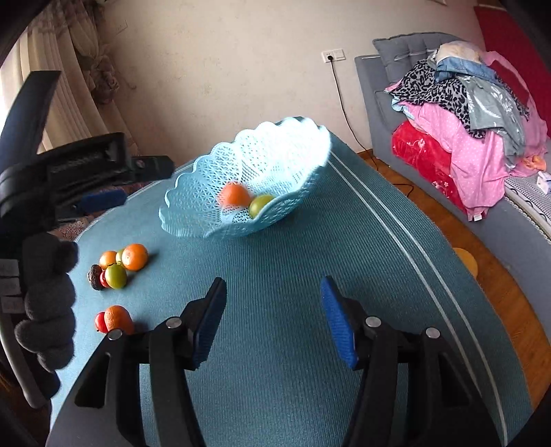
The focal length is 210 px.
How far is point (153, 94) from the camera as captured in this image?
106.4 centimetres

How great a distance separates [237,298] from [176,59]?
1.532 m

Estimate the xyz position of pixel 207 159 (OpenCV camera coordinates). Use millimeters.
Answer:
(-100, -105, 304)

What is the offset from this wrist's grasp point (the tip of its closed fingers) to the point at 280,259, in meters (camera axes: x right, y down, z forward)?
(0.006, -0.008, 0.062)

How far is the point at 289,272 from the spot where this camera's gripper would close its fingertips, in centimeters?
5.0

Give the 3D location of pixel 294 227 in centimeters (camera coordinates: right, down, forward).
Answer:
(2.2, 0.0, 21.7)

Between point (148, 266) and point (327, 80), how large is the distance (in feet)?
5.184

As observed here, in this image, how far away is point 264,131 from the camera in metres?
0.302

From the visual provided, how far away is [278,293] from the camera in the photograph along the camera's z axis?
164 millimetres

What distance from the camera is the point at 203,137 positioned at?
4.381 ft

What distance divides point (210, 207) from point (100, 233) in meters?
0.387

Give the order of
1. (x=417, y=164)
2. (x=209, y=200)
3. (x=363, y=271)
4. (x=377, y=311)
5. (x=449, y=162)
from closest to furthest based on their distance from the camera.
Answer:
(x=377, y=311) → (x=363, y=271) → (x=209, y=200) → (x=449, y=162) → (x=417, y=164)

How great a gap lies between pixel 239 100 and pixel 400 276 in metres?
1.450

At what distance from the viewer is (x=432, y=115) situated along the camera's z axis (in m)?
0.801

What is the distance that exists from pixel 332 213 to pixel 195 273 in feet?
0.518

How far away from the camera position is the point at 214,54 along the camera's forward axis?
39.54 inches

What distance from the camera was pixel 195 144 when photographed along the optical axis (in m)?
1.354

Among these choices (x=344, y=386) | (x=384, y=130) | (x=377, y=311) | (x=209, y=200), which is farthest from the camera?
(x=384, y=130)

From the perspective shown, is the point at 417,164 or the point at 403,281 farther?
the point at 417,164

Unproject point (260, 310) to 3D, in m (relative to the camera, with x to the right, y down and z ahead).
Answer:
(-0.010, 0.065, 0.158)

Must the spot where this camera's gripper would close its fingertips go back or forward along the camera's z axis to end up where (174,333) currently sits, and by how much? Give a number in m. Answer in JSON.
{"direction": "back", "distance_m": 0.062}

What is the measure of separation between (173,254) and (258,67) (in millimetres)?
1399

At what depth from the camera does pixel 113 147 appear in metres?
0.075

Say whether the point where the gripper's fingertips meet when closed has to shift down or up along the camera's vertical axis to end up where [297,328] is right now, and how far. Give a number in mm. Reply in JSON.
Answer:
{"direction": "down", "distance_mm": 35}

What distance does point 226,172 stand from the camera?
1.026ft

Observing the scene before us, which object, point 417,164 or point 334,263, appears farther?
point 417,164

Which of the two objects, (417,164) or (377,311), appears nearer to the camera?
(377,311)
